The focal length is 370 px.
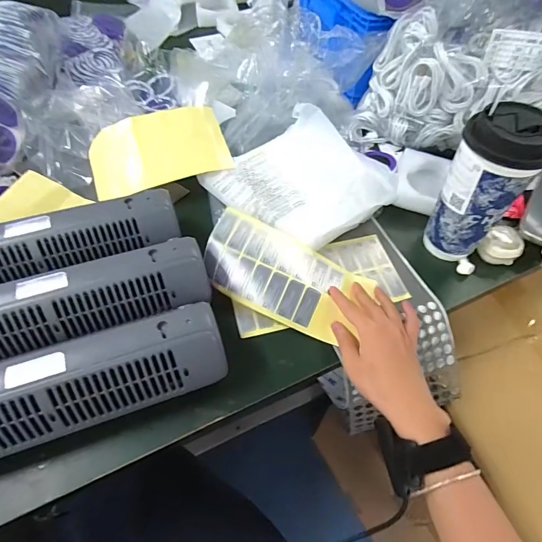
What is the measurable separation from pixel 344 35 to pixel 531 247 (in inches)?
15.95

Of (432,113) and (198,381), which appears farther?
(432,113)

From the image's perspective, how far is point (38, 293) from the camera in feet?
1.207

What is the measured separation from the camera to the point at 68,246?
0.424m

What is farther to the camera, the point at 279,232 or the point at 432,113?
the point at 432,113

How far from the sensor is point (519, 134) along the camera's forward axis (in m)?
0.353

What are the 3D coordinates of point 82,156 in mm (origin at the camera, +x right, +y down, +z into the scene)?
(-288, -175, 573)

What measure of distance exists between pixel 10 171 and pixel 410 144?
634mm

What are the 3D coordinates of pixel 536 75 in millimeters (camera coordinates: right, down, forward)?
(338, -250, 478)

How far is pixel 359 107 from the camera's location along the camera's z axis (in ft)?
2.083

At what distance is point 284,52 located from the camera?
2.087ft

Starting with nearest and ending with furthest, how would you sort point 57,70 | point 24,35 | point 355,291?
point 355,291
point 24,35
point 57,70

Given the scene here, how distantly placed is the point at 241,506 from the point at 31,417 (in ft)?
1.044

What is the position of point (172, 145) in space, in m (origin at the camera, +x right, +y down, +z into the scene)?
(-0.146, -0.187, 0.557)

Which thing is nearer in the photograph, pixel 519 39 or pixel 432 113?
pixel 519 39

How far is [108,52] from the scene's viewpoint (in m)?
0.716

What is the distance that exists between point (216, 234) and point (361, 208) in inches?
7.10

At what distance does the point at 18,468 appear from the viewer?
0.355 m

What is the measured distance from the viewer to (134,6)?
92.4 cm

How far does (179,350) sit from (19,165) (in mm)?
454

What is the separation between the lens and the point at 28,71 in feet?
1.875

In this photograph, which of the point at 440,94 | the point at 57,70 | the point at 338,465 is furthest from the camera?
the point at 338,465

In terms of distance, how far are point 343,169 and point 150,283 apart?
0.302 metres
